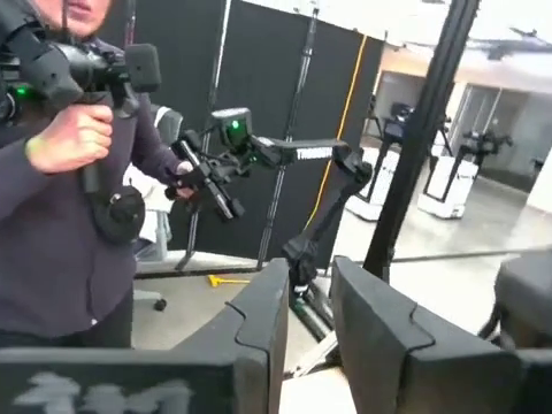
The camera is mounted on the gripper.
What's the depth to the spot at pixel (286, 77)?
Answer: Estimated at 207.8 centimeters.
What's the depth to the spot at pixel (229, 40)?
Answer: Estimated at 191.2 centimeters.
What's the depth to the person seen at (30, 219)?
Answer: Estimated at 58.9 centimeters.
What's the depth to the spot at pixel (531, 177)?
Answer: Estimated at 511.4 centimeters.
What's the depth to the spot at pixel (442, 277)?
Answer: Estimated at 302.0 centimeters.
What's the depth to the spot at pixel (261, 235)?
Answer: Estimated at 264.9 centimeters.
